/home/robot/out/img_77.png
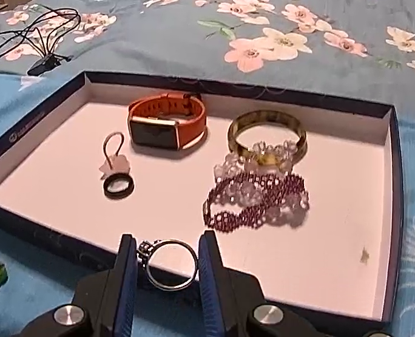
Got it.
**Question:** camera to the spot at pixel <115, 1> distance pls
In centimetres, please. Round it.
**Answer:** 101

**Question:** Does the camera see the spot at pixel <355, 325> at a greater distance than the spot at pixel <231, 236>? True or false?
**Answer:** False.

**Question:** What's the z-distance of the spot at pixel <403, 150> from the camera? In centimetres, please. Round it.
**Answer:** 27

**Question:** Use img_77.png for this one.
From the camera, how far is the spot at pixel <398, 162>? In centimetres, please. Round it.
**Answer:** 22

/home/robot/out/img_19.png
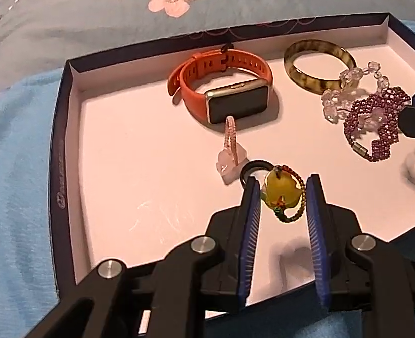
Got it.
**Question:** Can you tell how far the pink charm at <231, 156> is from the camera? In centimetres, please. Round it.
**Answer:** 17

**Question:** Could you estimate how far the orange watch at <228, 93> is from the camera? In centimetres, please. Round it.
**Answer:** 19

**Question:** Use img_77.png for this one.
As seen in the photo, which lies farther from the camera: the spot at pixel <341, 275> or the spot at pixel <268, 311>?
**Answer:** spot at pixel <341, 275>

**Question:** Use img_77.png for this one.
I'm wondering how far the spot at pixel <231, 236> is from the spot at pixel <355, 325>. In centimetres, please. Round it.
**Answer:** 10

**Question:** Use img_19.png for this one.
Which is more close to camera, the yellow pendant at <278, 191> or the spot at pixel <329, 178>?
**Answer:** yellow pendant at <278, 191>

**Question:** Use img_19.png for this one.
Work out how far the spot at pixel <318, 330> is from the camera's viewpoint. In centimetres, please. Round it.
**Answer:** 13

